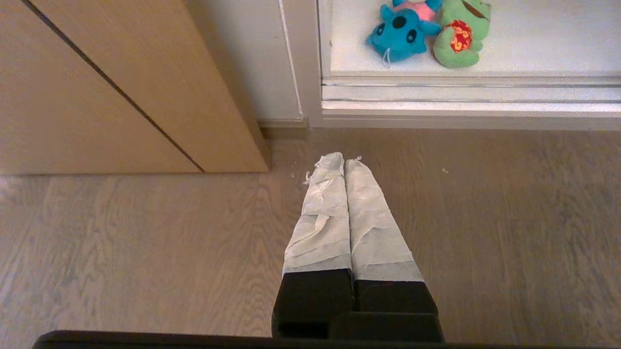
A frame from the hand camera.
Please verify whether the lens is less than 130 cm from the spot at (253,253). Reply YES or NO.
YES.
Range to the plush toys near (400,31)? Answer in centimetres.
71.8
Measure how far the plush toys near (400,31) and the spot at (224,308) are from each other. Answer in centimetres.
73.7
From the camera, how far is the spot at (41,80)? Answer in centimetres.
44.2
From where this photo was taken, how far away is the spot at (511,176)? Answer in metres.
0.761
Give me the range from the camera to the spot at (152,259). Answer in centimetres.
73.1
